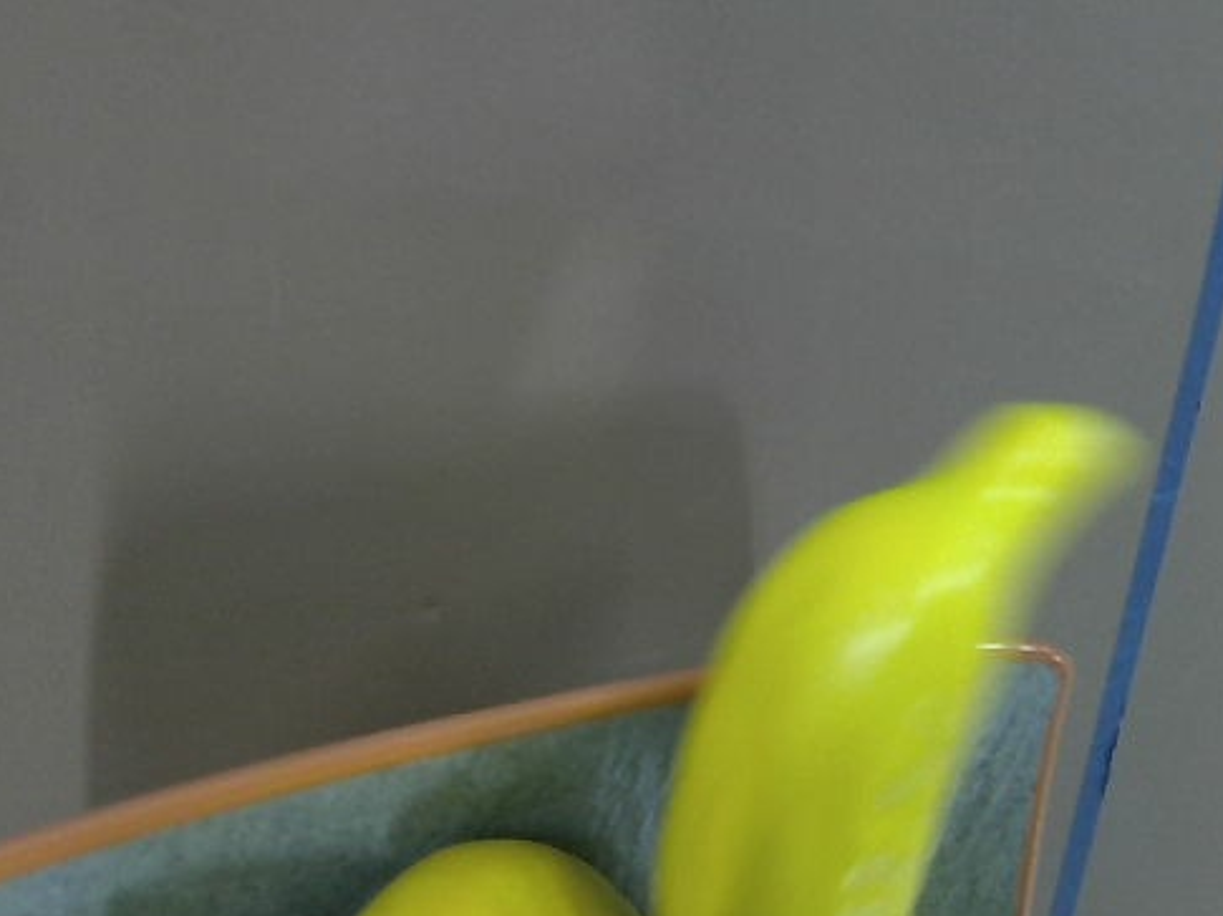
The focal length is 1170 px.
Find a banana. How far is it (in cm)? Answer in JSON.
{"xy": [840, 710], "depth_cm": 16.9}
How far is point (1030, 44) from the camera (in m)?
0.261
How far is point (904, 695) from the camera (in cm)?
17.0
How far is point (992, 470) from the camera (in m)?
0.236
